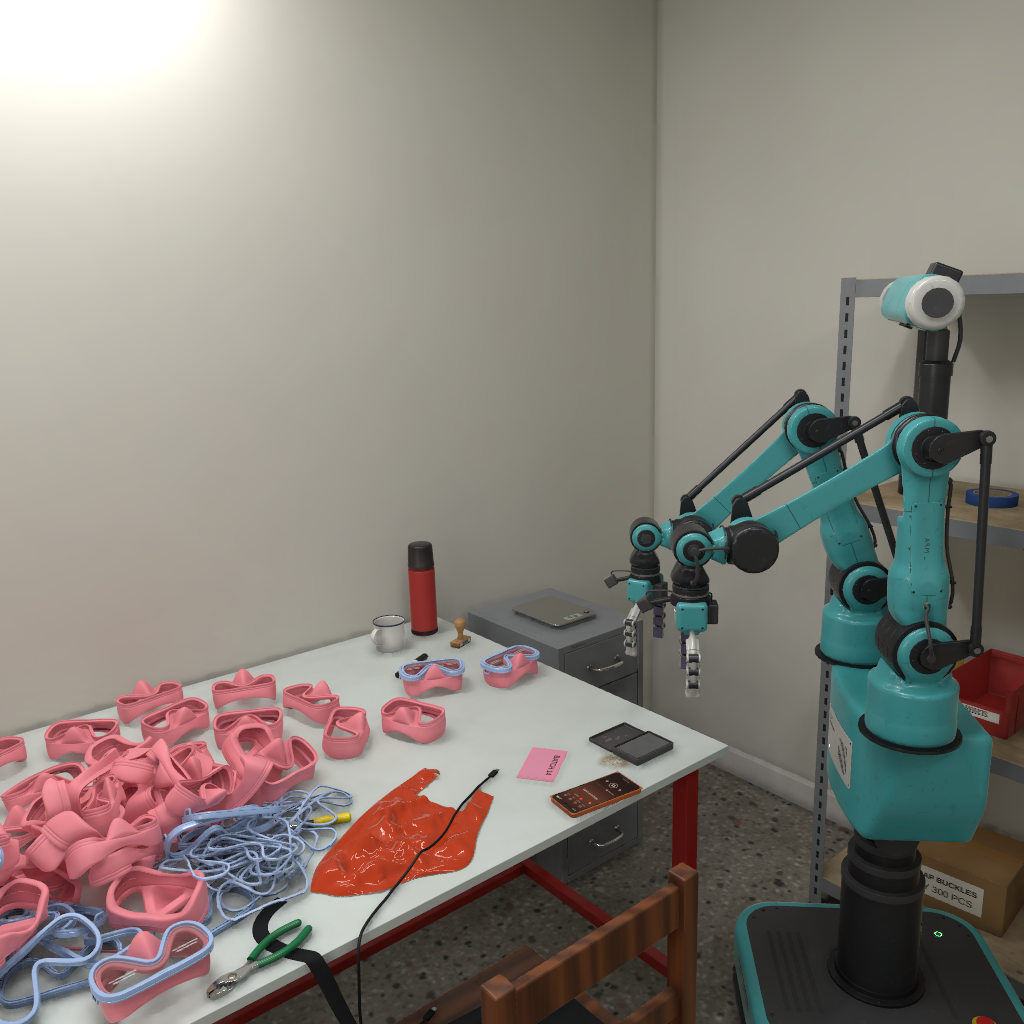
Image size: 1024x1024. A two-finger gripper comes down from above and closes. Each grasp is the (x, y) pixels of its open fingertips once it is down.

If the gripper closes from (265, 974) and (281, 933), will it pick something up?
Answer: No

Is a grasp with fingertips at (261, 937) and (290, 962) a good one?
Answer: Yes

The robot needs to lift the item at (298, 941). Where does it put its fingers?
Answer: [[250, 945], [289, 965]]

